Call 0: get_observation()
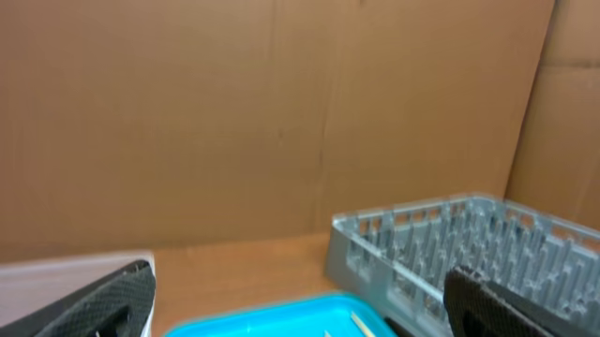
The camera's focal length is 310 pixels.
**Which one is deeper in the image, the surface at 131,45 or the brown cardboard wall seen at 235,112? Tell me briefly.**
It would be the brown cardboard wall seen at 235,112.

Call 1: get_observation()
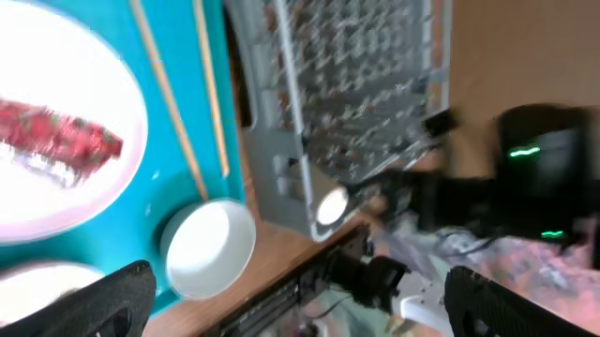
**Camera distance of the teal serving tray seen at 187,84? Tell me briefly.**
13.8 inches, roughly.

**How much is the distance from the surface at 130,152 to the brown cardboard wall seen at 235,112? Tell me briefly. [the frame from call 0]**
I'd say 8.1 inches.

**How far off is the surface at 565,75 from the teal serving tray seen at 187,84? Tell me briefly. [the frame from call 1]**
Around 32.6 inches.

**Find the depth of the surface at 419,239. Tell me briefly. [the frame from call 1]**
The surface at 419,239 sits about 41.3 inches away.

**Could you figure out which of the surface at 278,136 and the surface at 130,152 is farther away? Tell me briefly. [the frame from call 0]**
That's the surface at 278,136.

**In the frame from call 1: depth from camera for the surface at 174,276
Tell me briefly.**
I'd estimate 14.2 inches.

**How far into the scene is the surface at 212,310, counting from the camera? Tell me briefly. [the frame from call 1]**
Close to 16.9 inches.

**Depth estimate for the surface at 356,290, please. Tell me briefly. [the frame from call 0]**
About 19.5 inches from the camera.

